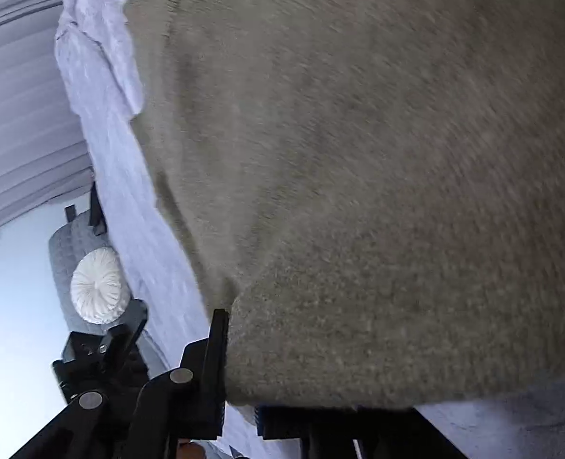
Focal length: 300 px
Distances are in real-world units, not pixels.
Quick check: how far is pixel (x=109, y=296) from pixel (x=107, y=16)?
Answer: 115.9 cm
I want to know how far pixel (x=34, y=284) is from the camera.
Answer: 130.5 cm
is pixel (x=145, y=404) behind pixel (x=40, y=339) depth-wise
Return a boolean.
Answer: false
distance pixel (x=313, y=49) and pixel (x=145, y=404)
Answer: 11.2 cm
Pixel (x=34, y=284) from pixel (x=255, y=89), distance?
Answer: 195.7 cm
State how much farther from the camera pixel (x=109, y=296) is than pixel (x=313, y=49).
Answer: 102.4 cm
